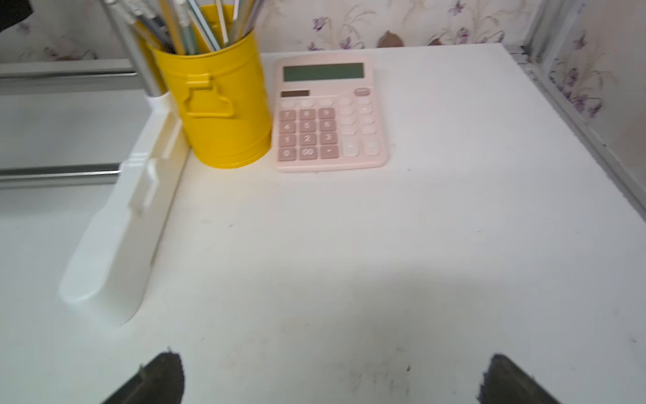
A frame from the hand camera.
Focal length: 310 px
[INFO] distance camera to the surface at column 7, row 311: 24 centimetres
[INFO] estimated depth of the surface at column 316, row 369: 21 centimetres
[INFO] deeper object, the surface at column 395, row 116 vs the surface at column 342, row 36: the surface at column 342, row 36
[INFO] lens-to-surface at column 275, row 272 distance: 25 centimetres
[INFO] more distant of the surface at column 419, row 66 / the surface at column 400, row 205: the surface at column 419, row 66
